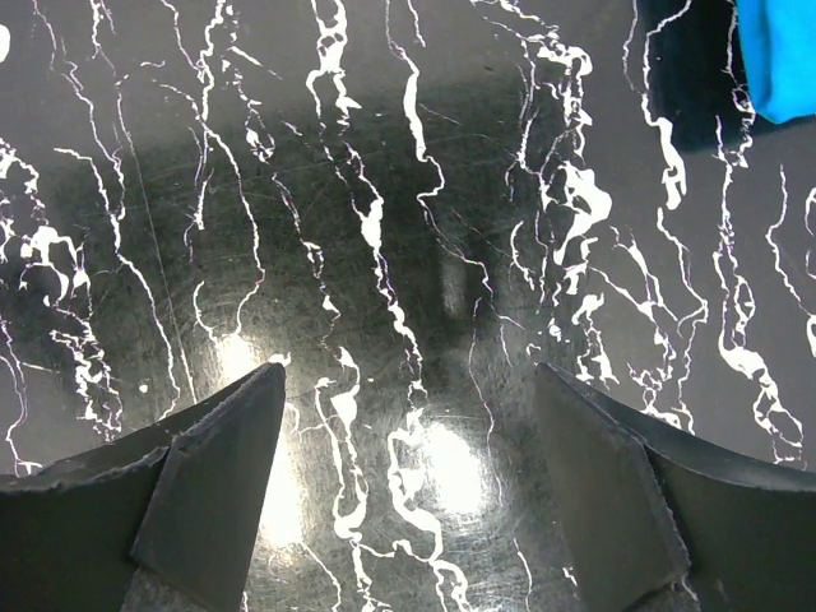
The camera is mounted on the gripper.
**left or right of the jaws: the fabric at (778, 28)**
Right.

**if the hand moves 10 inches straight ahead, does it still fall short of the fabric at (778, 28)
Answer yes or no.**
No.

